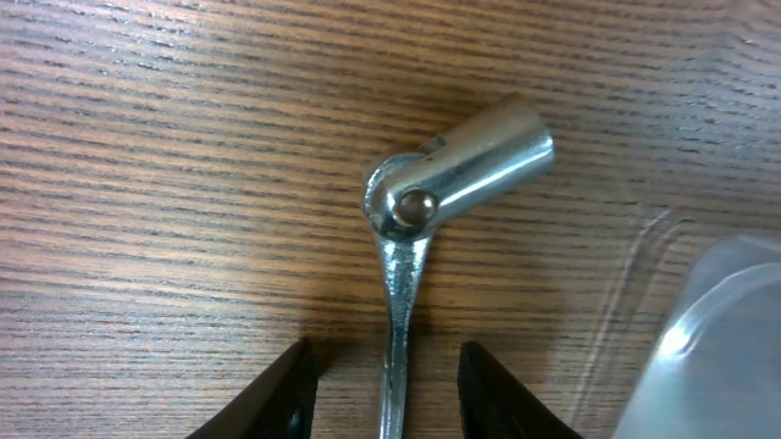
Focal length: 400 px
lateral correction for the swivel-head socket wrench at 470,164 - Right.
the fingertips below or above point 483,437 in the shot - Above.
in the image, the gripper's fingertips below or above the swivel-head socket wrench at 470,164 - Below.
